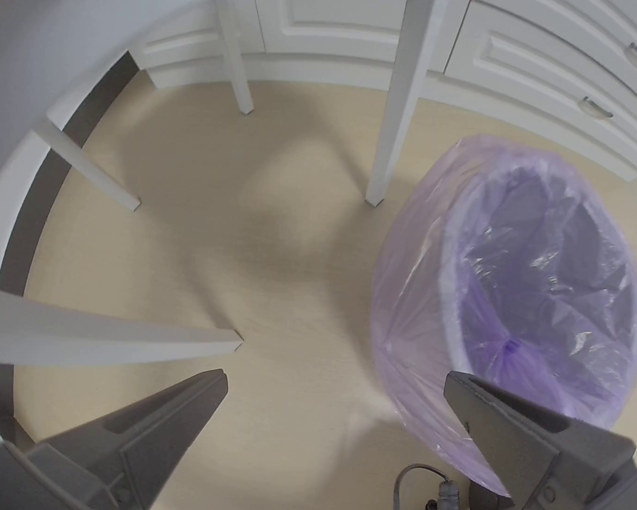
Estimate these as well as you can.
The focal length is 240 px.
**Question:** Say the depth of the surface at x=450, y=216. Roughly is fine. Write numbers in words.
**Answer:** Fourteen centimetres.

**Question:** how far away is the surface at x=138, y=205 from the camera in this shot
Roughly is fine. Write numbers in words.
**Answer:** Forty-four centimetres.

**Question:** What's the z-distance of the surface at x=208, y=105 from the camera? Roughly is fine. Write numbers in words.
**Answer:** Fifty-two centimetres.

